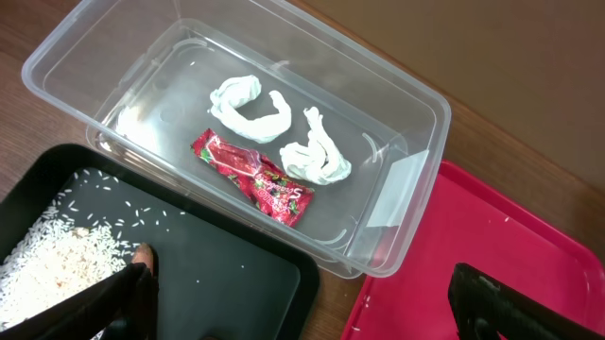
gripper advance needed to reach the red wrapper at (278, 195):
207 mm
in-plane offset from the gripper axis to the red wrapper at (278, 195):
left: 25 mm / down: 92 mm
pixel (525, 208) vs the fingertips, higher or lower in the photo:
higher
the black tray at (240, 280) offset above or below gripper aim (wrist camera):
down: 161 mm
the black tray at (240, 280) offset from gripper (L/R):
left: 62 mm
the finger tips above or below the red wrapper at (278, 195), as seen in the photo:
below
